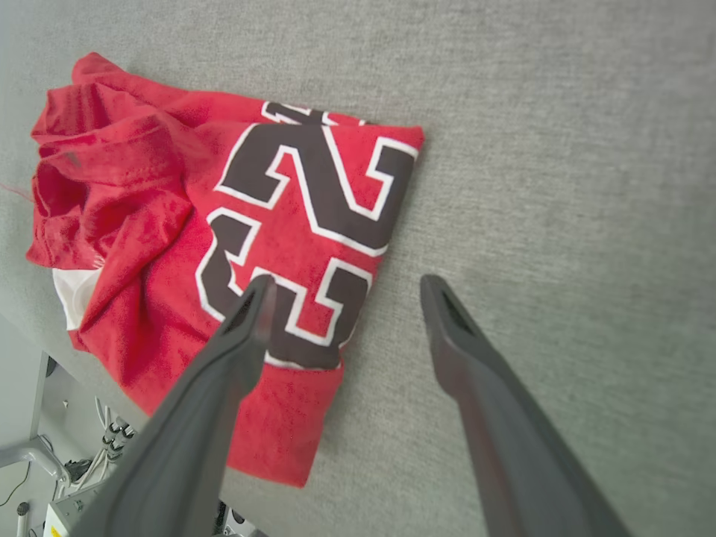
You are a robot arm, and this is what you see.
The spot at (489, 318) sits 0.129 meters from the camera.
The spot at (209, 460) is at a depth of 0.064 meters.
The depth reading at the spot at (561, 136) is 0.119 meters.
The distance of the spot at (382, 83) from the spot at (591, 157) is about 0.081 meters.
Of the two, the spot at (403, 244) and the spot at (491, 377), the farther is the spot at (403, 244).
